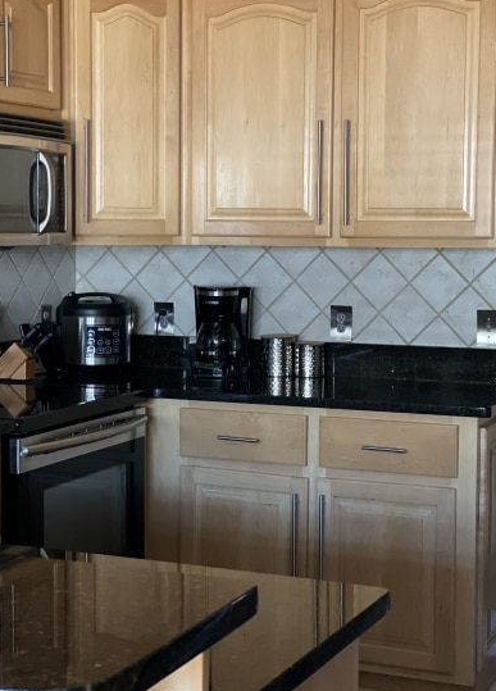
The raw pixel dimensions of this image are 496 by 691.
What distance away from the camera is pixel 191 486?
3702mm

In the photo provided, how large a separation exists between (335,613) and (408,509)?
1932 mm

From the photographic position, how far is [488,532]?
3.46 meters

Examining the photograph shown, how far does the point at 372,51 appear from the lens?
3633 mm

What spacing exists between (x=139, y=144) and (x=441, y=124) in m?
0.97

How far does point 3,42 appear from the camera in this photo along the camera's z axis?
134 inches

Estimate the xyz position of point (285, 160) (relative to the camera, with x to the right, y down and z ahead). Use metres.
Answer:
(0.12, -0.59, 3.75)

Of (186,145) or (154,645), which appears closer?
(154,645)

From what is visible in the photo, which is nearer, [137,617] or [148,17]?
[137,617]

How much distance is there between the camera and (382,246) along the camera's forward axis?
3.71 m

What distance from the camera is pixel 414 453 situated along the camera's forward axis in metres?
3.40

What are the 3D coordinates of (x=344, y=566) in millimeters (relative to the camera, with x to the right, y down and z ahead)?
(286, 657, 3533)

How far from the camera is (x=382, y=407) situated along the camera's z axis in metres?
3.42

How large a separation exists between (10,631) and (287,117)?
276 centimetres

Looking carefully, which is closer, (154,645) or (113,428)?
(154,645)

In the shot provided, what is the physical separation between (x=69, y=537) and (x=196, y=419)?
59 cm

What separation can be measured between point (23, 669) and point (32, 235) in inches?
103

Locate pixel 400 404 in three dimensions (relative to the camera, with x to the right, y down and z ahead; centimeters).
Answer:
(44, 17, 340)

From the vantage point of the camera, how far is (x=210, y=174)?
3845 millimetres

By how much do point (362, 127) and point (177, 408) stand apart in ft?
3.43

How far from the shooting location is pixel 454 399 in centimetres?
350
